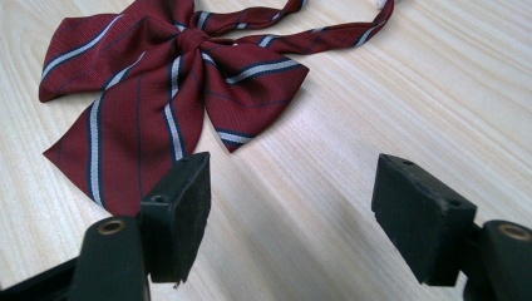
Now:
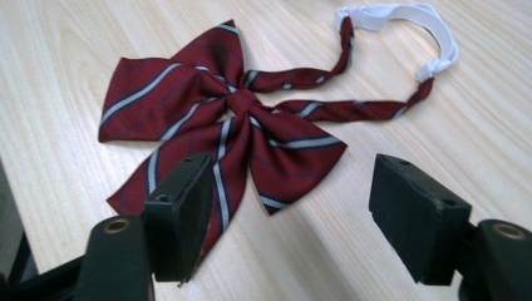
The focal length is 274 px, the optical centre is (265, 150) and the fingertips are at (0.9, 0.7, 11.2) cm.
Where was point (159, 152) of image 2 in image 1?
[103, 97]
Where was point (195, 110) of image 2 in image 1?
[143, 56]
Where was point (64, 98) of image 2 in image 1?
[4, 64]
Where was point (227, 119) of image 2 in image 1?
[177, 58]
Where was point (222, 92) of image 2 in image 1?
[171, 33]
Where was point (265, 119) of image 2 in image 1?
[218, 52]
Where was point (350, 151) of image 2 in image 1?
[314, 79]
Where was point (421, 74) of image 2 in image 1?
[382, 2]
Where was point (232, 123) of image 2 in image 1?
[182, 61]
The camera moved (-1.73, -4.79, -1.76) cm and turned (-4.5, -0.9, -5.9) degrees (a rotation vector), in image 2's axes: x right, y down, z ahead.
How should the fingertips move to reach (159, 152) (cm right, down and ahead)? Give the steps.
Match in image 1: (103, 97)
Lens distortion: small
With the camera's turn undone = (103, 97) rotated by (4.5, 0.9, 5.9) degrees = (113, 58)
Disparity in y = 58 - 152 = -94 px
Pixels from centre = 58 - 150 = -92 px
Depth = (focal length * move down - pixels from centre * move ahead) / disparity = (274 * (-4.79) - (-92) * (-1.76)) / (-94) = (-1312.46 - 161.92) / (-94) = -1474.38 / (-94) = 15.7 cm
Right of the camera = (x - centre x) * depth / focal length = (159 - 265) * 15.7 / 274 = -6.1 cm
Down from the camera = (y - centre y) * depth / focal length = (152 - 150) * 15.7 / 274 = 0.1 cm
From the fingertips = (right, down, depth) - fingertips = (-6.1, 0.1, 15.7) - (0.9, 0.7, 11.2) = (-7.0, -0.6, 4.5) cm
Would closing now pinch that exact spot? no
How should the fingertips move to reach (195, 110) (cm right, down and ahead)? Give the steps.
Match in image 1: (143, 56)
Lens distortion: small
With the camera's turn undone = (143, 56) rotated by (4.5, 0.9, 5.9) degrees = (156, 20)
Disparity in y = 20 - 110 = -90 px
Pixels from centre = 20 - 150 = -130 px
Depth = (focal length * move down - pixels from centre * move ahead) / disparity = (274 * (-4.79) - (-130) * (-1.76)) / (-90) = (-1312.46 - 228.8) / (-90) = -1541.26 / (-90) = 17.1 cm
Right of the camera = (x - centre x) * depth / focal length = (195 - 265) * 17.1 / 274 = -4.4 cm
Down from the camera = (y - centre y) * depth / focal length = (110 - 150) * 17.1 / 274 = -2.5 cm
From the fingertips = (right, down, depth) - fingertips = (-4.4, -2.5, 17.1) - (0.9, 0.7, 11.2) = (-5.3, -3.2, 5.9) cm
Would closing now pinch that exact spot? no
